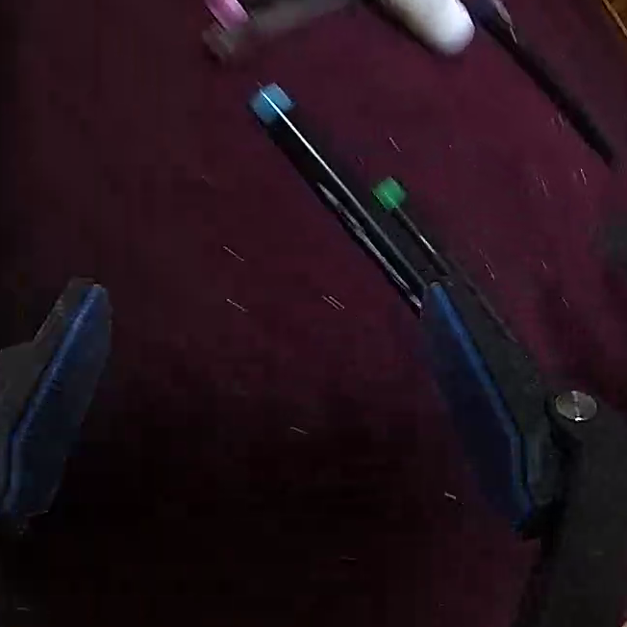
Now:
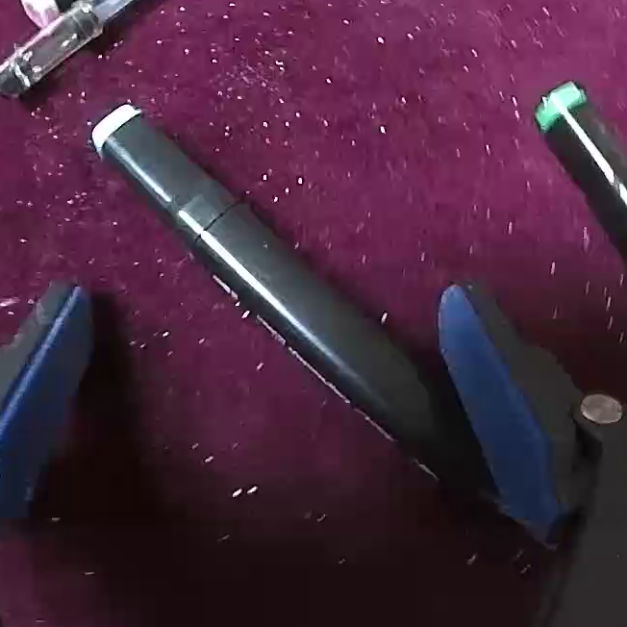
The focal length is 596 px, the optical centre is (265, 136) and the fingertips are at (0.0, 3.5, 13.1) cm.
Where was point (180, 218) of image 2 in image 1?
[322, 166]
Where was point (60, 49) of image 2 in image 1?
[242, 43]
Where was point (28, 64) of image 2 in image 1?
[227, 44]
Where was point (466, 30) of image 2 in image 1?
[433, 115]
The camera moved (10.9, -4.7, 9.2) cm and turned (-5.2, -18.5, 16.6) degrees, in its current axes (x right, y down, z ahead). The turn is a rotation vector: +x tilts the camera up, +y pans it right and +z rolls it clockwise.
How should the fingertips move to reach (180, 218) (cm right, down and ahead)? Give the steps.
Same point in image 1: (322, 166)
Lens distortion: small
With the camera's turn undone = (322, 166) rotated by (5.2, 18.5, -16.6) degrees = (526, 64)
Disparity in x = 526 - 180 = 346 px
Pixels from centre = 526 - 265 = 261 px
Depth = (focal length · move right - pixels from centre · move ahead) / disparity = (596 · 10.9 - 261 · 9.2) / 346 = (6496.4 - 2401.2) / 346 = 4095.2 / 346 = 11.8 cm
Right of the camera = (x - centre x) · depth / focal length = (180 - 265) · 11.8 / 596 = -1.7 cm
Down from the camera = (y - centre y) · depth / focal length = (218 - 136) · 11.8 / 596 = 1.6 cm
Offset = (right, down, depth) - fingertips = (-1.7, 1.6, 11.8) - (0.0, 3.5, 13.1) = (-1.7, -1.9, -1.3) cm
Would the fingertips close on that exact spot? no
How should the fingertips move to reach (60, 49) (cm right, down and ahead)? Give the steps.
Same point in image 1: (242, 43)
Lens distortion: small
With the camera's turn undone = (242, 43) rotated by (5.2, 18.5, -16.6) degrees = (402, -35)
Disparity in x = 402 - 60 = 342 px
Pixels from centre = 402 - 265 = 137 px
Depth = (focal length · move right - pixels from centre · move ahead) / disparity = (596 · 10.9 - 137 · 9.2) / 342 = (6496.4 - 1260.4) / 342 = 5236 / 342 = 15.3 cm
Right of the camera ≈ -5.5 cm
Down from the camera ≈ -2.4 cm
Offset = (right, down, depth) - fingertips = (-5.5, -2.4, 15.3) - (0.0, 3.5, 13.1) = (-5.5, -5.9, 2.2) cm
Would the fingertips close on that exact spot? no
